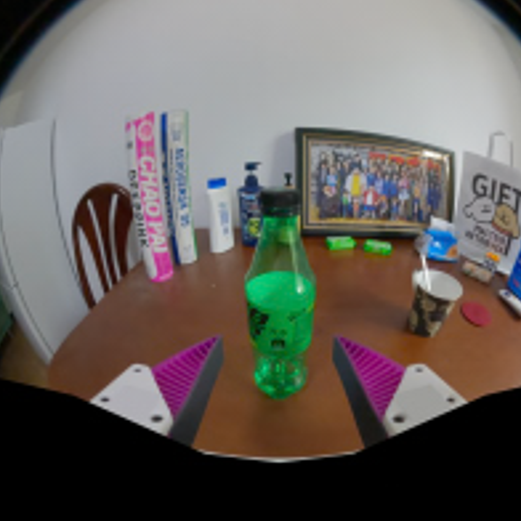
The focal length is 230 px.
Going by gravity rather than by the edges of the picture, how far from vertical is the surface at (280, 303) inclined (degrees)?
about 15 deg
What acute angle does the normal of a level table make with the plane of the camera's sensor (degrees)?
about 27 deg
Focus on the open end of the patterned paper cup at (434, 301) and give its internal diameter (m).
about 0.09 m
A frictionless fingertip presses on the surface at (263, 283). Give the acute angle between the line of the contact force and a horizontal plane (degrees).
about 20 deg
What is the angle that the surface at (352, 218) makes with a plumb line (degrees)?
about 10 deg
